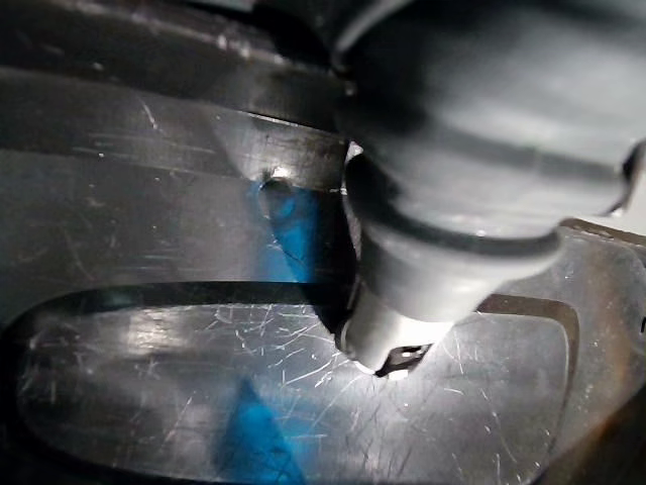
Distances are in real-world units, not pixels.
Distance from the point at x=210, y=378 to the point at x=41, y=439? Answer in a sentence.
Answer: From the point at x=41, y=439 to the point at x=210, y=378 it is 5.4 cm.
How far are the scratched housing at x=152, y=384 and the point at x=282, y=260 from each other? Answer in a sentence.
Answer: In the real scene, the scratched housing at x=152, y=384 and the point at x=282, y=260 are separated by 5.7 cm, point to point.
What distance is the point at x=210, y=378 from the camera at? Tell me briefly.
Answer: The point at x=210, y=378 is at a depth of 10.1 cm.
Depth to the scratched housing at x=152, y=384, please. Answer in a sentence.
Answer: Measured from the camera, the scratched housing at x=152, y=384 is 9.7 cm away.
